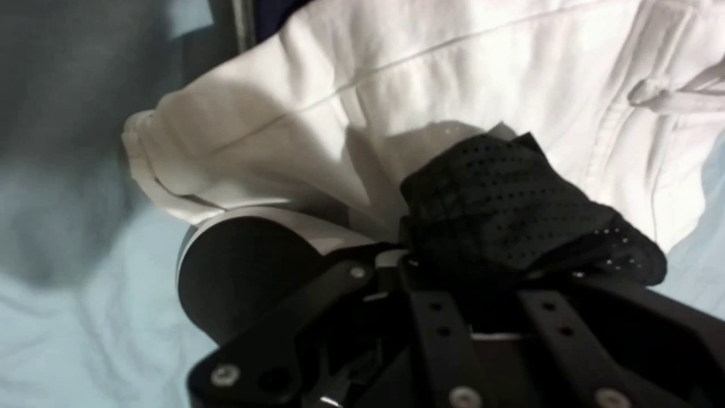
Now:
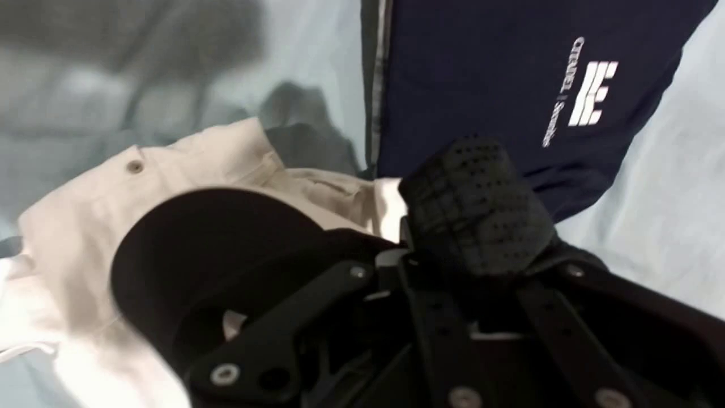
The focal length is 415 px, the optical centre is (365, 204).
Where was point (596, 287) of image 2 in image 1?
on the gripper
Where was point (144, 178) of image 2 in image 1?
out of view
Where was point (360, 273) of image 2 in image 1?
on the gripper
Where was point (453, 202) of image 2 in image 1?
moved
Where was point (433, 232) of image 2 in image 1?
on the gripper
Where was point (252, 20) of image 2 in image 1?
[17, 86]
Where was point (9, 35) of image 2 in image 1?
out of view
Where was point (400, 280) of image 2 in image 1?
on the gripper
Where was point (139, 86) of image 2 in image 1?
out of view
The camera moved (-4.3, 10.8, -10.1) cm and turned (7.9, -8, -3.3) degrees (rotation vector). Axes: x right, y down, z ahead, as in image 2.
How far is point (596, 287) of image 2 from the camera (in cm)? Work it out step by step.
Same point in image 1: it moves with the camera, so can't triangulate
Depth: about 11.3 cm
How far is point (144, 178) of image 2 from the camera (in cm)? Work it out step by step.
Same point in image 1: out of view, so can't triangulate
Depth: about 27.8 cm
